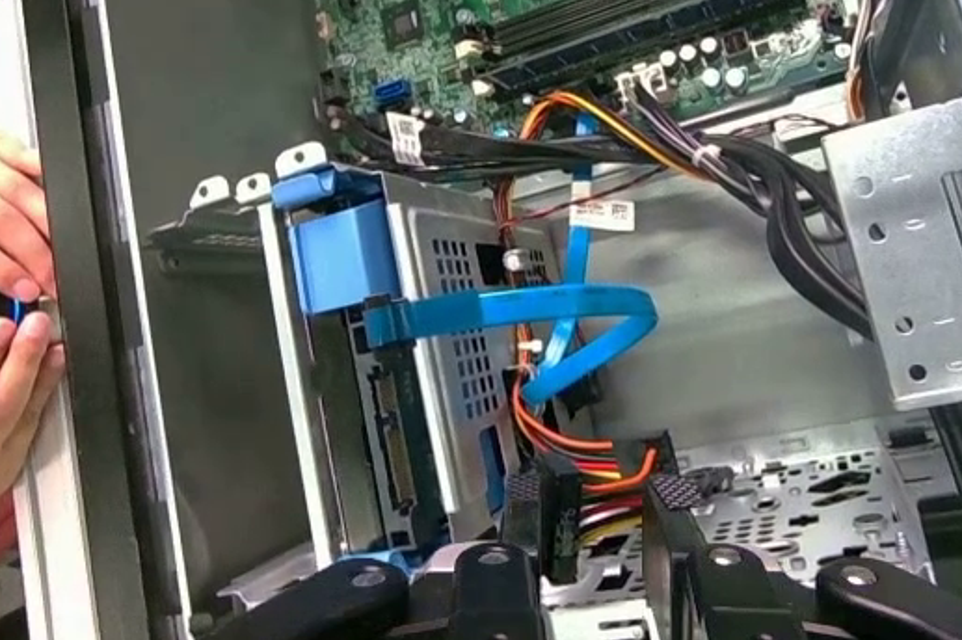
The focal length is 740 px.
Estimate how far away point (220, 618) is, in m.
0.204
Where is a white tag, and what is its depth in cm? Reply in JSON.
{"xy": [406, 127], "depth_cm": 28.0}
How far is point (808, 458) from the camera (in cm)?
30.2
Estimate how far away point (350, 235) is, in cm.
20.7
